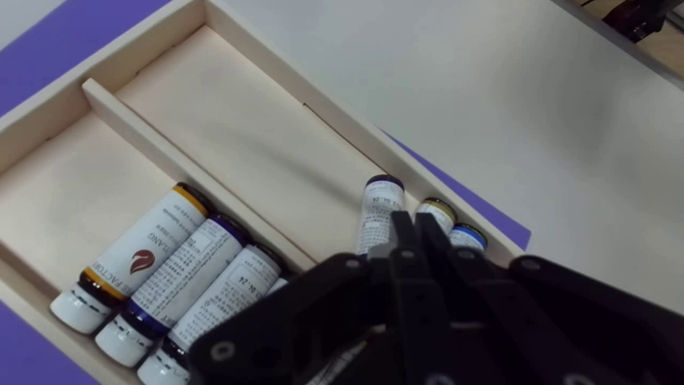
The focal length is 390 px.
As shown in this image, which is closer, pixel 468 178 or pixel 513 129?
pixel 468 178

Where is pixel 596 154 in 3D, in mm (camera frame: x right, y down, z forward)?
(205, -33, 319)

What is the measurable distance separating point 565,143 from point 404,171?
160 mm

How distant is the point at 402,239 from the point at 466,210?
4.14 inches

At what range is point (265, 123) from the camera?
241mm

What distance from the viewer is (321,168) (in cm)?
24.3

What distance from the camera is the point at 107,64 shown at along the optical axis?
204mm

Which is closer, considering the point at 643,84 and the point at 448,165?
the point at 448,165

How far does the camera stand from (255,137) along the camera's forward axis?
23.7cm

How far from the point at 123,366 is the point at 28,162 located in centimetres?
11.4

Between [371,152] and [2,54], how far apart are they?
212 mm

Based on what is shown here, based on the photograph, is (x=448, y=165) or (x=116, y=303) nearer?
(x=116, y=303)

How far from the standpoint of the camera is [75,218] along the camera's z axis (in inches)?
7.78

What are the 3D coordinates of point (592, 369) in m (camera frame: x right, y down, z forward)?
(0.046, 0.032, 0.072)

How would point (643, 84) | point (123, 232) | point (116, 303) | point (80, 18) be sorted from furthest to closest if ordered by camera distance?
point (643, 84) → point (80, 18) → point (123, 232) → point (116, 303)

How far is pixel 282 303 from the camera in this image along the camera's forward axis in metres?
0.101

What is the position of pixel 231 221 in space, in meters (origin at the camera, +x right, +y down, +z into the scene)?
(-0.057, 0.013, 0.198)

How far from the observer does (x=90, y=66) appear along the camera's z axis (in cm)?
19.6

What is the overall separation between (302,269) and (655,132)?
1.131 ft

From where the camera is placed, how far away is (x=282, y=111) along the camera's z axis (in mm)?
246

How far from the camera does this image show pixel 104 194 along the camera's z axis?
20.5cm

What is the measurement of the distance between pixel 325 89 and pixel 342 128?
26 mm

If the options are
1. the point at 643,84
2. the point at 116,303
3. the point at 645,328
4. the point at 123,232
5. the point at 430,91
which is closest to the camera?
the point at 645,328
